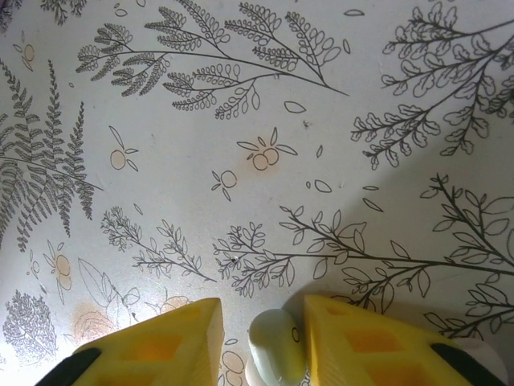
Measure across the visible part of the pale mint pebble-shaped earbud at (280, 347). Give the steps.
Physical size ≈ 1.5 cm
Opposite edges: (252, 357), (300, 341)
Size in pixels = √((300 − 252)² + (357 − 341)²) = 51 px
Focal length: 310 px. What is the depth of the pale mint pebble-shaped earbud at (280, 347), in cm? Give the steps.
Depth = focal length × physical size ÷ size in pixels = 310 × 1.5 ÷ 51 = 9.1 cm
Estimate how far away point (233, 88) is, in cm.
9.7
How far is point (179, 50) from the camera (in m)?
0.104
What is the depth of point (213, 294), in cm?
11.0
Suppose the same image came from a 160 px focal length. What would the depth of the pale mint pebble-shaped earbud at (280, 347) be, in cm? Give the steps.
Depth = focal length × physical size ÷ size in pixels = 160 × 1.5 ÷ 51 = 4.7 cm
